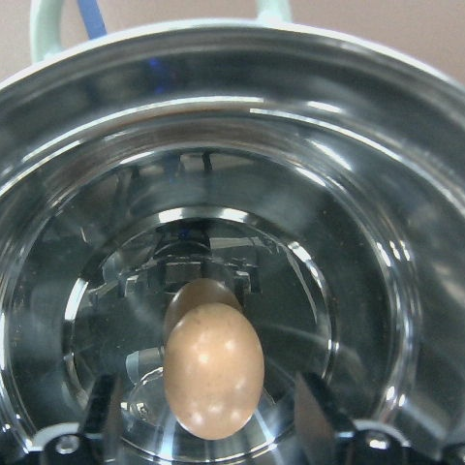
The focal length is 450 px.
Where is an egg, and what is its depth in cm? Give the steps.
Location: (213, 363)
Edges: (213, 303), (213, 439)
Size in the image = 439 - 303 = 136 px
Real size ≈ 5.5 cm
Distance = focal length · real size / size in the image = 450 · 5.5 / 136 = 18.2 cm
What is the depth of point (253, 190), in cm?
22.0
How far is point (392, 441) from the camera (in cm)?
10.8
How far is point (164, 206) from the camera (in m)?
0.23
